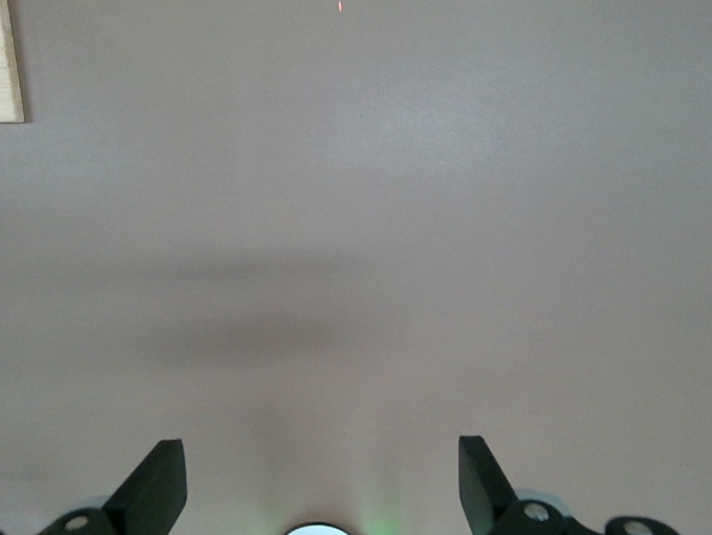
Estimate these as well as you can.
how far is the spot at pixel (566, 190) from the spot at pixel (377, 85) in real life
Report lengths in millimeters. Estimated: 282 mm.
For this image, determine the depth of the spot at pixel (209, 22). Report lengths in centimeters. Estimated at 58.2 cm.
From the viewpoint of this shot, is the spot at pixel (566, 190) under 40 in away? yes
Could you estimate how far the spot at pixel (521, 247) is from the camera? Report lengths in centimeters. That's 62.9 cm.
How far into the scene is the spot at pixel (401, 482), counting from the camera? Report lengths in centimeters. It's 69.6 cm away.
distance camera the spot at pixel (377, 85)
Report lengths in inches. I'd estimate 23.4 in.
